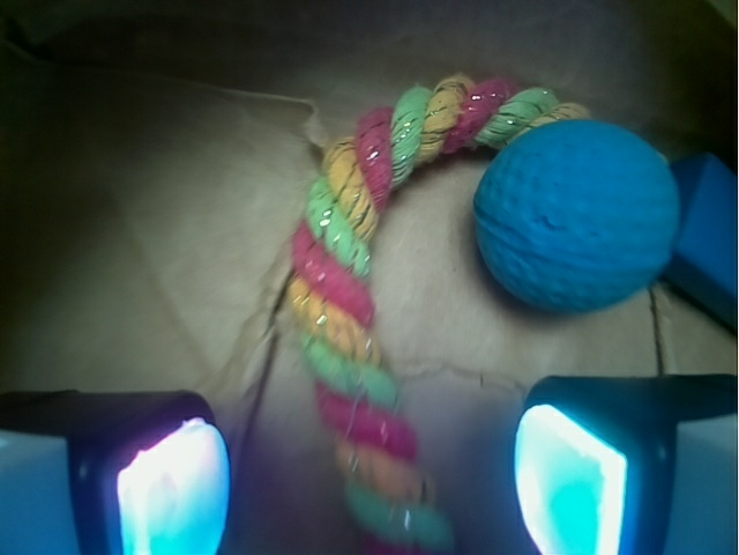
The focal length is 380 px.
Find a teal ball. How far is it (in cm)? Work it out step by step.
Location: (575, 215)
Edge pixels: (480, 253), (673, 175)
Size in the image = √((673 − 480)² + (253 − 175)²) = 208 px
Physical size ≈ 3.9 cm
Depth = focal length × physical size / size in the image = 380 × 3.9 / 208 = 7.1 cm
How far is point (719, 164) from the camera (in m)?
0.08
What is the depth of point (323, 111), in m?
0.10
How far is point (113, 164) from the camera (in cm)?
9.8
